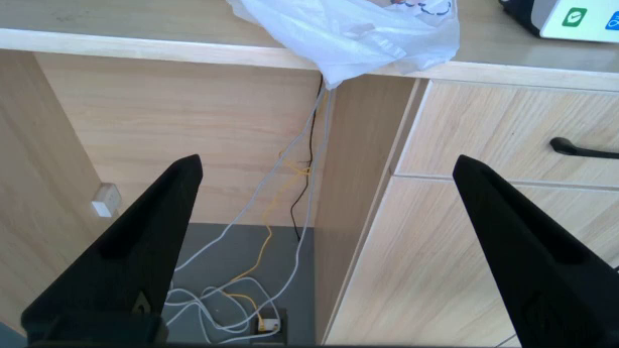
1. From where this photo was taken, how far away is the worktop at (135, 40)? Tell me briefly.
About 271 millimeters.
2. depth of the surface at (358, 230)
Tell me briefly.
Close to 541 millimeters.
3. Depth reading at the surface at (564, 47)? Answer in a sentence.
It's roughly 338 millimeters from the lens.
4. Judging from the image, how far is the worktop at (135, 40) from the surface at (560, 299)? Answer in a sentence.
It comes to 307 millimeters.
5. Can you tell how far the surface at (274, 286) is from the camera? Tell me briefly.
Looks like 1125 millimeters.
